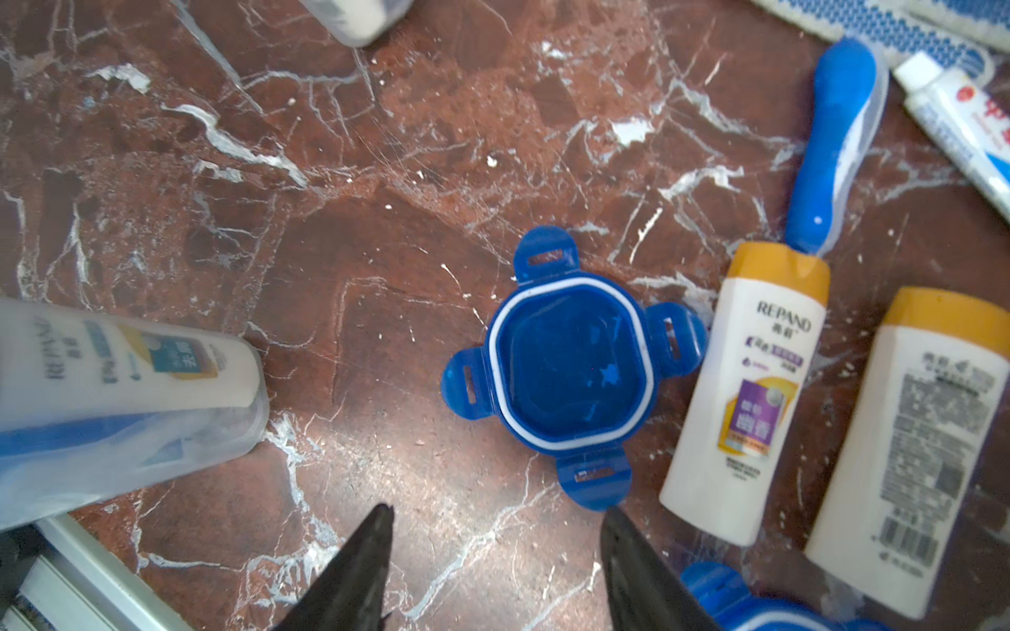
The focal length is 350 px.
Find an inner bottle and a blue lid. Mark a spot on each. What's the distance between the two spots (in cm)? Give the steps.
Inner bottle: at (136, 360), depth ≈ 14.0 cm
Blue lid: at (574, 355), depth ≈ 18.2 cm
Gap in the image plane ≈ 18.3 cm
Depth gap = 18.2 − 14.0 = 4.2 cm
Total distance = √(gap in the image plane² + depth gap²) = √(18.3² + 4.2²) = 18.8 cm
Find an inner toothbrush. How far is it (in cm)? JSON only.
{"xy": [98, 435], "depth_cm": 12.2}
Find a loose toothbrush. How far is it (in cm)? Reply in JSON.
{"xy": [837, 152], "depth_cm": 16.6}
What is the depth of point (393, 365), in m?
0.195
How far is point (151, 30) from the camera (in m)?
0.252
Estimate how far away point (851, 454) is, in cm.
14.8
